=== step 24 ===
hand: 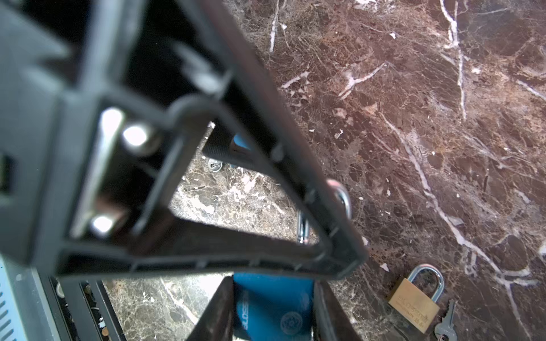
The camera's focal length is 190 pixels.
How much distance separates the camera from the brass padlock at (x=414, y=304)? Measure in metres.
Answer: The brass padlock at (x=414, y=304) sits about 0.17 m away.
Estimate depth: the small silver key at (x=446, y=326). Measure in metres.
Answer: It's roughly 0.17 m from the lens.
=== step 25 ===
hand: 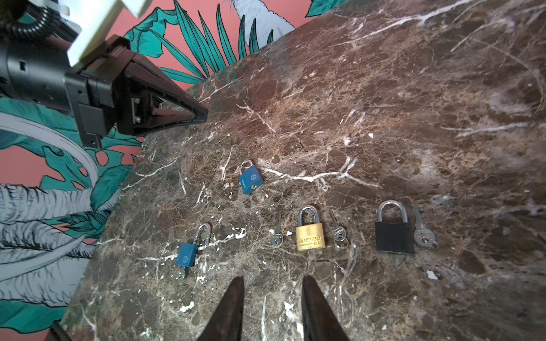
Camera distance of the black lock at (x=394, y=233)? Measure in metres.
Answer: Approximately 0.19 m.
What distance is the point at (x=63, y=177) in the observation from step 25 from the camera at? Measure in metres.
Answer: Looks like 0.56 m.
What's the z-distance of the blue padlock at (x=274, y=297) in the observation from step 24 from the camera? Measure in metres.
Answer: Approximately 0.07 m.
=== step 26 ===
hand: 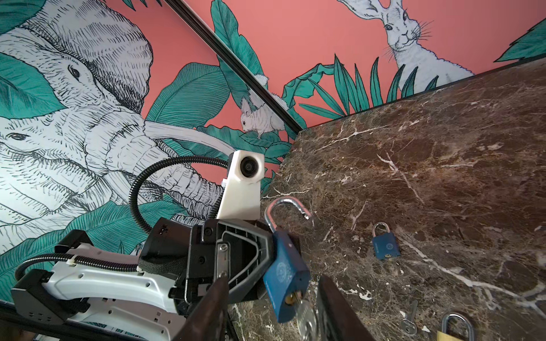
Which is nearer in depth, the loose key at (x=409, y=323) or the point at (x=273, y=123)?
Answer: The loose key at (x=409, y=323) is closer to the camera.
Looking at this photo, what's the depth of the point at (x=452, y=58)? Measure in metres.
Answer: It's about 0.42 m away.
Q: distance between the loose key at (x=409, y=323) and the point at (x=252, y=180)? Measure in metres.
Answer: Just about 0.28 m.
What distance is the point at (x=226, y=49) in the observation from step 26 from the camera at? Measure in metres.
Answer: Close to 0.78 m.
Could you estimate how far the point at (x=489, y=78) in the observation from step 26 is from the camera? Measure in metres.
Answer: That's 0.37 m.
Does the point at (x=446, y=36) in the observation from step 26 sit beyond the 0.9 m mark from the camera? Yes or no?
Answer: no
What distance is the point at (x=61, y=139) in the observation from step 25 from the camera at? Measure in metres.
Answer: It's 0.56 m away.
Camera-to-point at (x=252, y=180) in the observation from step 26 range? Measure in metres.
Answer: It's roughly 0.21 m from the lens.
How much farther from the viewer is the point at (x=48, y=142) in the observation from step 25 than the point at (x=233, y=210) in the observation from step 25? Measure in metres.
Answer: Approximately 0.21 m.
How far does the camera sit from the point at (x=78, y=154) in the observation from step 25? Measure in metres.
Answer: Approximately 0.59 m.
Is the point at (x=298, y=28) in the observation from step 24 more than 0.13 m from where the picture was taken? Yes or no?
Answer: yes
